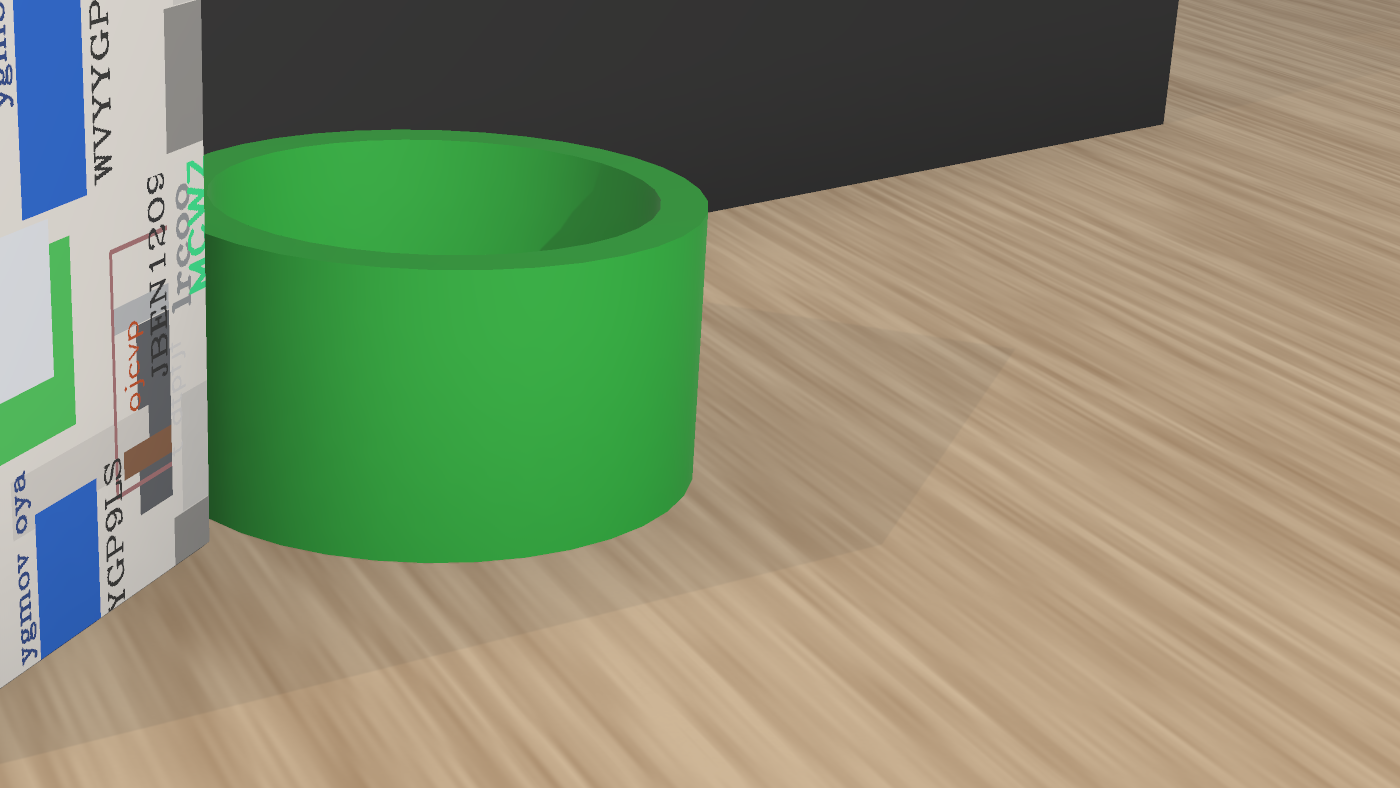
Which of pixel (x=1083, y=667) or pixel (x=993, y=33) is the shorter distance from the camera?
For pixel (x=1083, y=667) versus pixel (x=993, y=33), closer to the camera is pixel (x=1083, y=667).
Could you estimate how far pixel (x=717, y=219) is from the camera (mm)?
Measured from the camera, pixel (x=717, y=219) is 568 millimeters away.
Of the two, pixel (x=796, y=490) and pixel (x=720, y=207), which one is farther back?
Of pixel (x=796, y=490) and pixel (x=720, y=207), the one farther from the camera is pixel (x=720, y=207).
